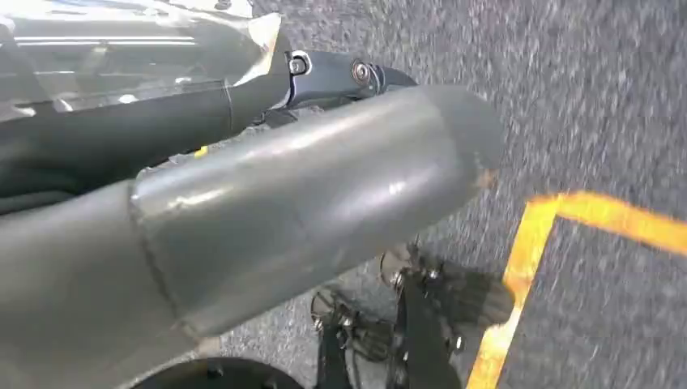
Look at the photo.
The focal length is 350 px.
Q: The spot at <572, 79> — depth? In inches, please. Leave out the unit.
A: 12.6
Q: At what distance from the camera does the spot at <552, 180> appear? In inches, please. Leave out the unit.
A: 13.5
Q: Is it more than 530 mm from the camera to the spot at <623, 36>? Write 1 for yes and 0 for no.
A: 0
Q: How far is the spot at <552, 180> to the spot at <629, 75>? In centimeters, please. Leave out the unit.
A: 11.0
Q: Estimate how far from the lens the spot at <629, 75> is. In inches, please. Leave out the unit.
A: 12.0
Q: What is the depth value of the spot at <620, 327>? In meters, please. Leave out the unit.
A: 0.342
